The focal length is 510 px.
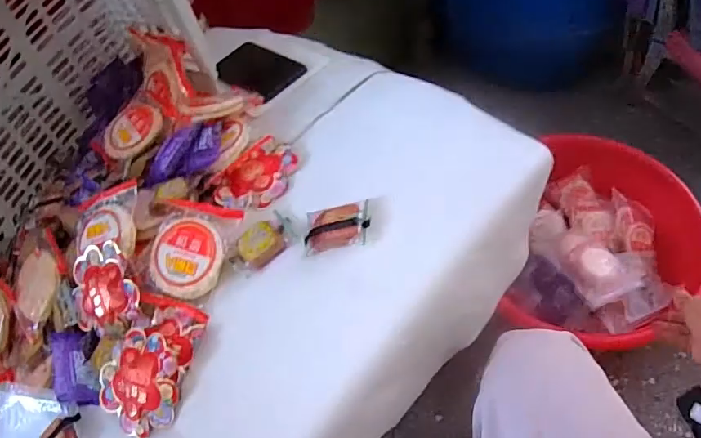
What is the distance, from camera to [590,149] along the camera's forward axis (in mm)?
954

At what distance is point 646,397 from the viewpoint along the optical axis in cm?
74.1

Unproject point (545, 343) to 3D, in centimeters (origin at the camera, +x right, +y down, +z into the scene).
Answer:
(17.3, 10.9, 41.4)

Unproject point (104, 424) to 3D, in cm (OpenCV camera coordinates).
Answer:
(-25.4, 17.4, 42.5)

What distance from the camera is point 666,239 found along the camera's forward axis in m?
0.87

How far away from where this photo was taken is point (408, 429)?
2.675ft

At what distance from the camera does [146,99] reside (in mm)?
630

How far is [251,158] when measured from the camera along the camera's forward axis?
1.835ft

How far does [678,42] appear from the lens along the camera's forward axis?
0.95 m

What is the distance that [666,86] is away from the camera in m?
1.04

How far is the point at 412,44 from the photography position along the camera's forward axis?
4.713 ft

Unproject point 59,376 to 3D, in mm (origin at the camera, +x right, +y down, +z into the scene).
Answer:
(-315, 132, 446)
